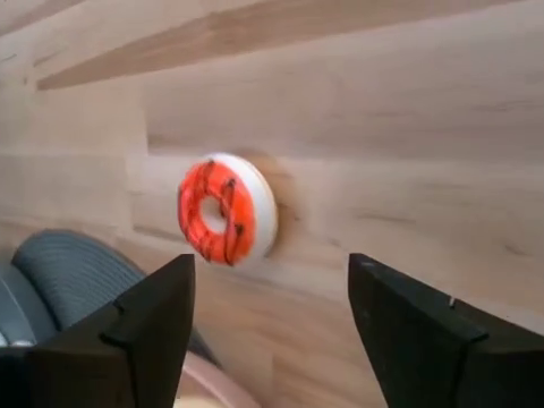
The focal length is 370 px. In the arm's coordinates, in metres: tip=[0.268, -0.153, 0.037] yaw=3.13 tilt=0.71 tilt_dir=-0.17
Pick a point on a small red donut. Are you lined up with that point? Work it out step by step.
Small red donut: pixel (226, 210)
Spot straight below the gripper: (358, 222)
Gap right in the image ≈ -0.048 m
Gap up in the image ≈ 0.002 m
Image right, in the arm's axes = (cos(yaw), sin(yaw)) = (cos(3.13), sin(3.13)) = (-1.000, 0.012)
Image up, in the arm's axes = (-sin(yaw), cos(yaw)) = (-0.012, -1.000)
Move = gap right · image right + gap up · image up = -0.048 · (-1.000, 0.012) + 0.002 · (-0.012, -1.000) = (0.048, -0.003) m
Goal = tip + move = (0.268, -0.153) + (0.048, -0.003) = (0.316, -0.156) m
Length of the move = √(0.048² + (-0.003)²) = 0.048 m
Lined up (within 0.02 m)? 0.048 ≥ 0.02, so no
